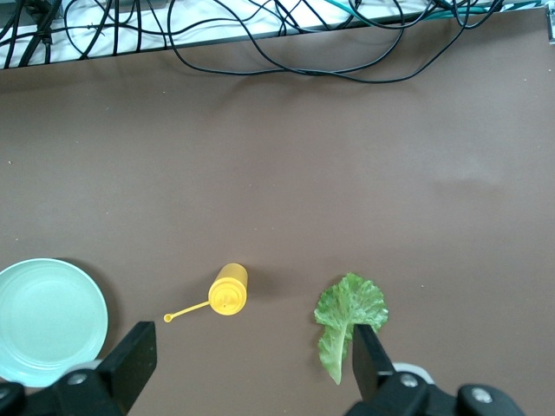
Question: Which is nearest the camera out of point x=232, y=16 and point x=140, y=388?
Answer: point x=140, y=388

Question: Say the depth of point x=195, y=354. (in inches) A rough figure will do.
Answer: 22 inches

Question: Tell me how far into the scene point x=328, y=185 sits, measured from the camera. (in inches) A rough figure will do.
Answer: 23 inches

